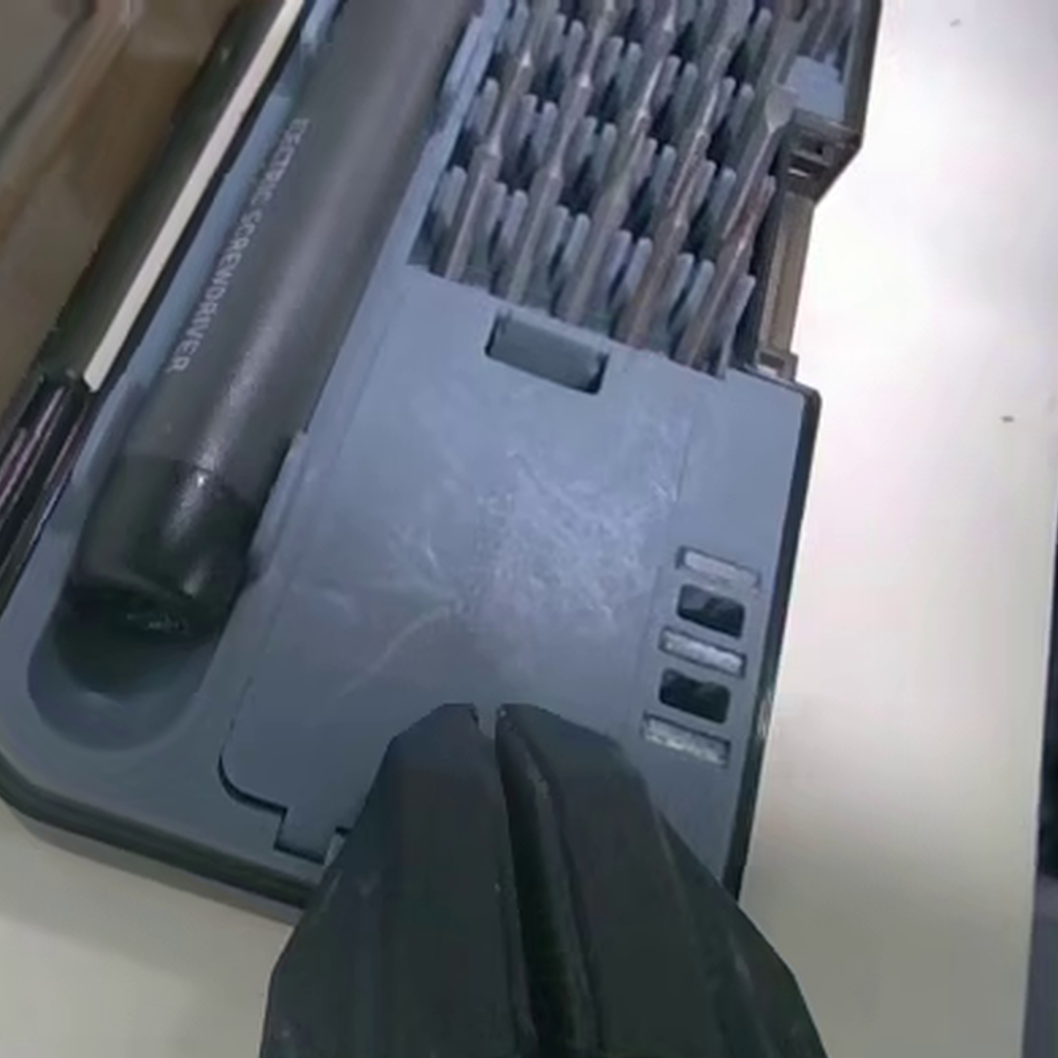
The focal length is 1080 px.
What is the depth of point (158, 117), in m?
0.147
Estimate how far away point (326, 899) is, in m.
0.072
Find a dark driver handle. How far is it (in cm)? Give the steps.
Pixel: (266, 296)
Edge pixels: (214, 271), (344, 325)
Size in the image = √((344 − 214)² + (325 − 271)²) = 141 px
Actual size ≈ 1.5 cm
Depth = focal length × actual size ÷ size in the image = 1080 × 1.5 ÷ 141 = 11.5 cm
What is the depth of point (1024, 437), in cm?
15.8
